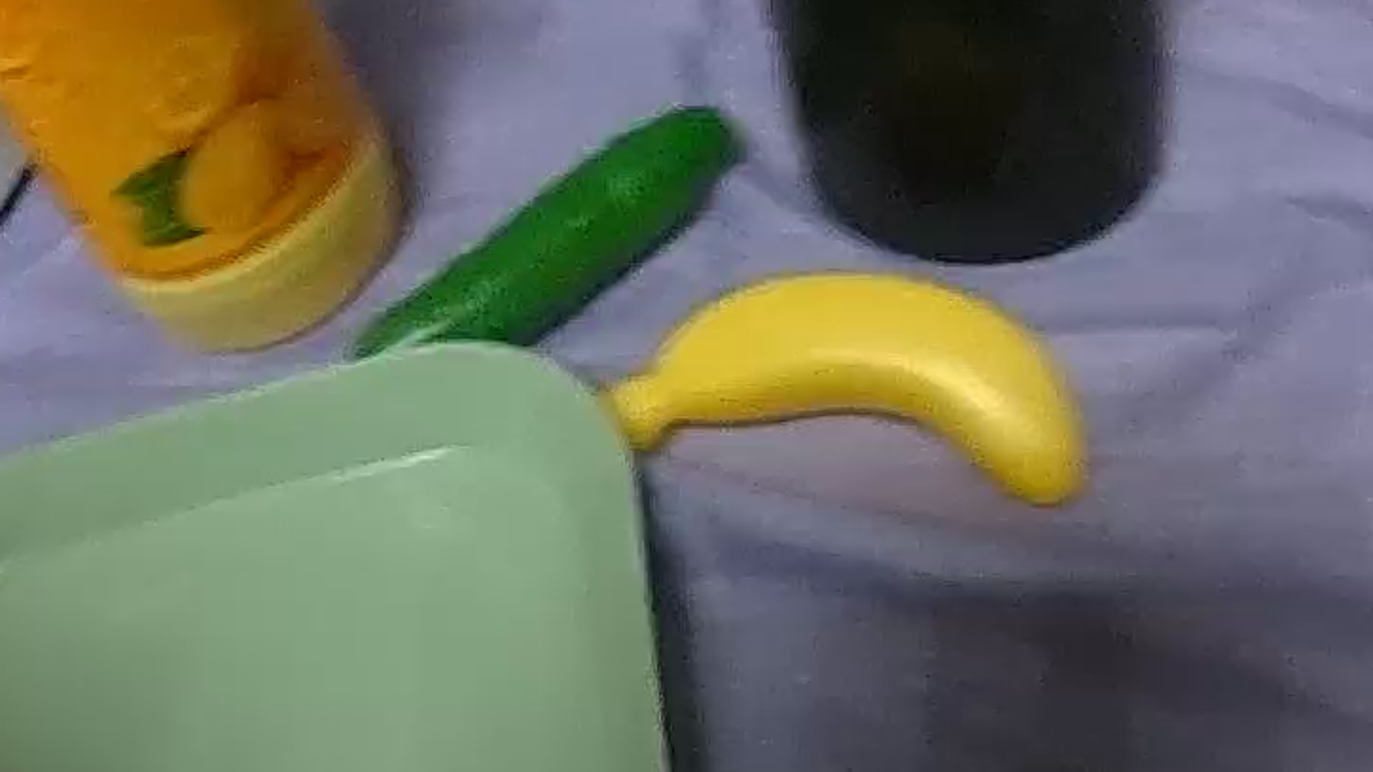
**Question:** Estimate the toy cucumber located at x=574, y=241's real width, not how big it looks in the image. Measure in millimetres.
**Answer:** 20 millimetres

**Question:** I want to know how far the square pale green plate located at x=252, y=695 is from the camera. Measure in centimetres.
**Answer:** 19.4 centimetres

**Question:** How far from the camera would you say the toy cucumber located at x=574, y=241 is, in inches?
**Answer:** 8.8 inches

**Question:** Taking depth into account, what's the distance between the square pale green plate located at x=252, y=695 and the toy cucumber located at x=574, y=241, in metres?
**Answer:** 0.088 metres

